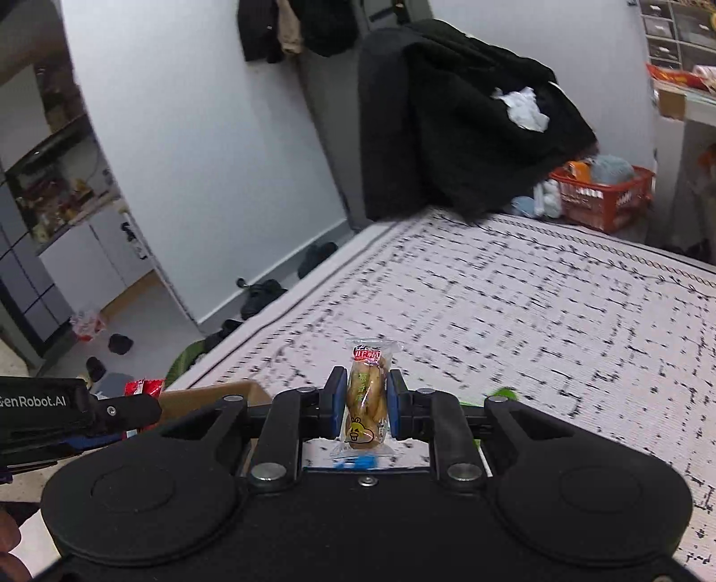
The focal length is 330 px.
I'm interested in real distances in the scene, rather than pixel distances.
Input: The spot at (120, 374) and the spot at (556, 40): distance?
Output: 2.13 m
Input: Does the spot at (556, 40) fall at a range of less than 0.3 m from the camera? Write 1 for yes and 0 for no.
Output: 0
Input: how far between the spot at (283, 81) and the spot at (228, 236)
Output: 0.74 m
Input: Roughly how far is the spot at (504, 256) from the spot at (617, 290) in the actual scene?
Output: 0.17 m
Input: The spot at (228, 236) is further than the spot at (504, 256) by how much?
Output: 0.89 m
